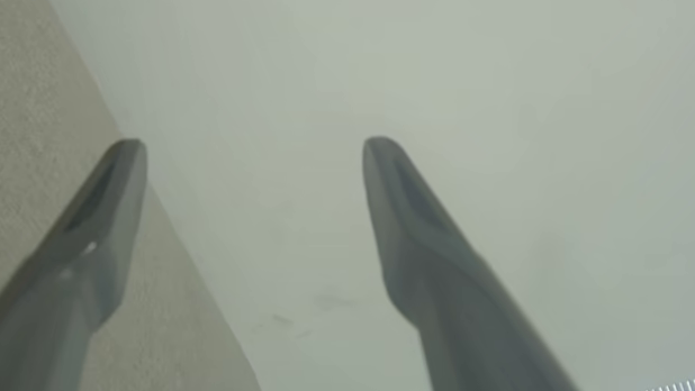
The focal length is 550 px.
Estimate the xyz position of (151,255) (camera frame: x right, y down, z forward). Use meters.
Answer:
(-0.163, 0.050, 0.448)

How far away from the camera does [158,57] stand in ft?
1.98

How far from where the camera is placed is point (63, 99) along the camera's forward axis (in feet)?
1.16

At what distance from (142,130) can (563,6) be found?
1.754ft

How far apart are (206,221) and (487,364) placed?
754 mm

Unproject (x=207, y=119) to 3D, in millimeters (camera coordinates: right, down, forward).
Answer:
(-178, -95, 675)

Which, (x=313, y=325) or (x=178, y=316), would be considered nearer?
(x=178, y=316)

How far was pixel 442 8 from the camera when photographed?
0.64 metres

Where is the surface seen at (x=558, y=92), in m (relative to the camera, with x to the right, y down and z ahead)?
(0.274, -0.137, 0.750)

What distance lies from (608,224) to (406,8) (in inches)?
21.19

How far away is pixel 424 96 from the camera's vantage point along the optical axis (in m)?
0.71

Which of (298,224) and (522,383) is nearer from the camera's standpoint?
(522,383)

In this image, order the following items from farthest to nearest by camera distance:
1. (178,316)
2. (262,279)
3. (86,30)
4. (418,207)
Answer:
1. (262,279)
2. (86,30)
3. (178,316)
4. (418,207)

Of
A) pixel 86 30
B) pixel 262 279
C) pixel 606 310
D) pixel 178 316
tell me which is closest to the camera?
pixel 178 316

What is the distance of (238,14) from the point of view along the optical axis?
587mm

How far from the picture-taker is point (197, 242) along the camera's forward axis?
0.81 meters

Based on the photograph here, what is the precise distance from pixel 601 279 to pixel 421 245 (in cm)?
104.4

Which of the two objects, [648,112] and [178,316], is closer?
[178,316]

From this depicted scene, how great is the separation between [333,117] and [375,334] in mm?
494

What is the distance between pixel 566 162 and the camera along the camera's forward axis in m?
0.84

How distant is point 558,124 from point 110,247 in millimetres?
786

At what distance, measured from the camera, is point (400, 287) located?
89 millimetres

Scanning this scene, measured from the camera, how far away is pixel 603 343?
3.558ft
